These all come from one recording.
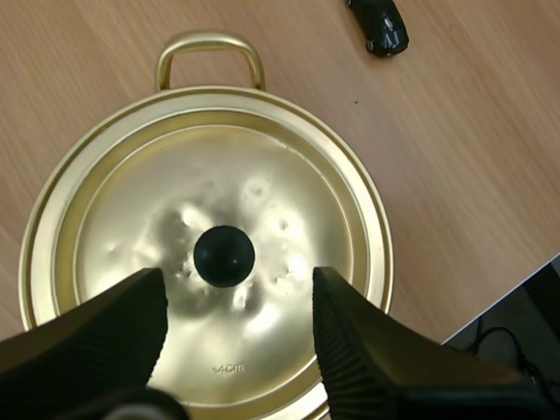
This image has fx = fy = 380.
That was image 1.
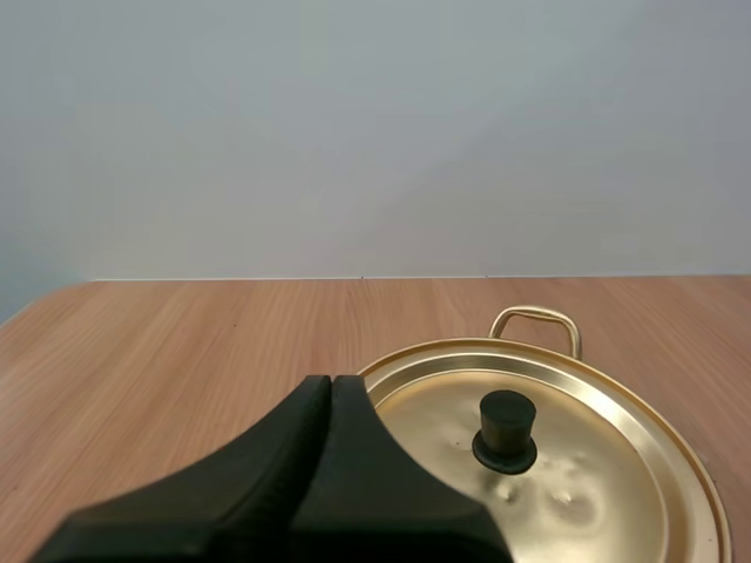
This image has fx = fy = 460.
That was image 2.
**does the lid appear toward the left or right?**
Right.

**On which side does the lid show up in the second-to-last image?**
Left.

